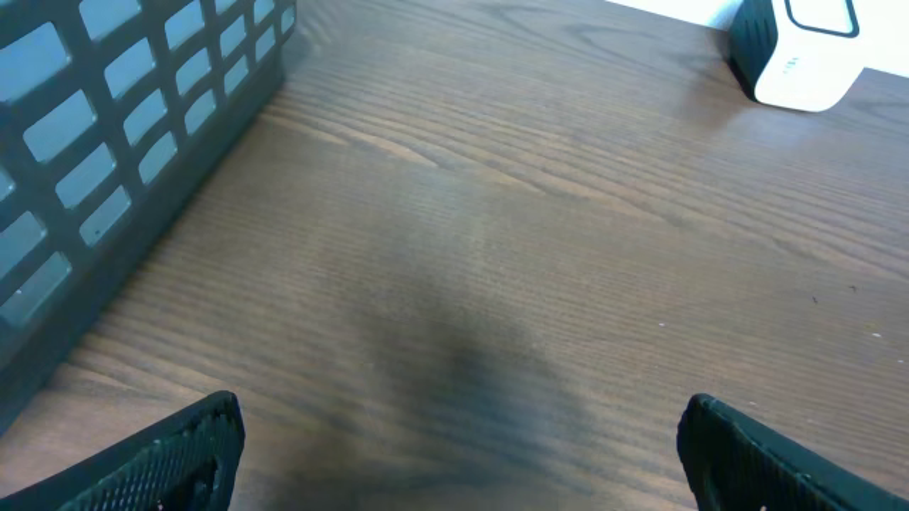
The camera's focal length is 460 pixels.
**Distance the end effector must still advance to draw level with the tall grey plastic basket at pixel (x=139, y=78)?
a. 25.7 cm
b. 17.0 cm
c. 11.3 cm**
c

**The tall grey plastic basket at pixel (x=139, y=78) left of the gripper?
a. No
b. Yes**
b

